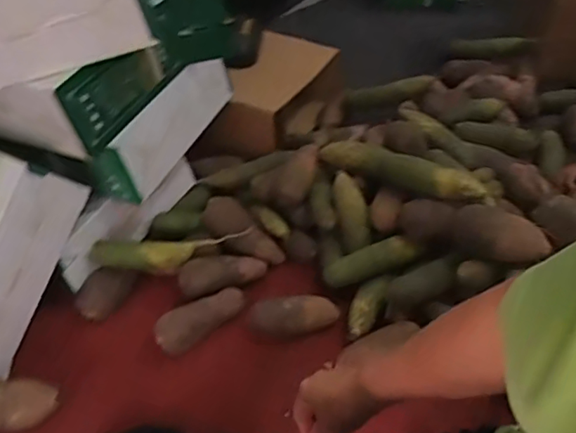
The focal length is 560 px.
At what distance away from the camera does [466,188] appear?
0.947 m

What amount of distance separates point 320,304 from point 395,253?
16.6 centimetres

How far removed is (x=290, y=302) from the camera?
0.960 metres

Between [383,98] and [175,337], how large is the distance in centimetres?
80.6

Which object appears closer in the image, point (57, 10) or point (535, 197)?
point (57, 10)

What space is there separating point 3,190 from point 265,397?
0.628m

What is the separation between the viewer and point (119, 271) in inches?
40.72

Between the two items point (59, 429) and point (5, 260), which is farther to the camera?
point (59, 429)

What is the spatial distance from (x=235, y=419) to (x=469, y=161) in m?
0.715

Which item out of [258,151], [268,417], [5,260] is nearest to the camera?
[5,260]

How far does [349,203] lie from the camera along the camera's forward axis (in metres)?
1.077

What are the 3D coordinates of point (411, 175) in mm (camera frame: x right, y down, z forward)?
(229, -76, 1035)

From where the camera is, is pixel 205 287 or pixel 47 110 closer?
pixel 47 110

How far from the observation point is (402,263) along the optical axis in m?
1.014

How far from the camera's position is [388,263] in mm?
1012

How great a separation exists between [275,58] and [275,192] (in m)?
0.535

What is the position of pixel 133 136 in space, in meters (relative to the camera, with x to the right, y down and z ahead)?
(-0.278, -0.144, 1.002)

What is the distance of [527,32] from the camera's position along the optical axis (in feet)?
5.702

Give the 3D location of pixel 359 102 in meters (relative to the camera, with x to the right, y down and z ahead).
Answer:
(0.183, -0.294, 1.434)

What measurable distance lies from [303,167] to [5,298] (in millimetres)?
566

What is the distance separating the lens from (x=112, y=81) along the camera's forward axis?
86.8cm

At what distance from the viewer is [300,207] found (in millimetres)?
1132

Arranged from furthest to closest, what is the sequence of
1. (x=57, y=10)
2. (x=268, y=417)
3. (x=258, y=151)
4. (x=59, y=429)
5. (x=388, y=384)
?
(x=258, y=151), (x=268, y=417), (x=59, y=429), (x=57, y=10), (x=388, y=384)
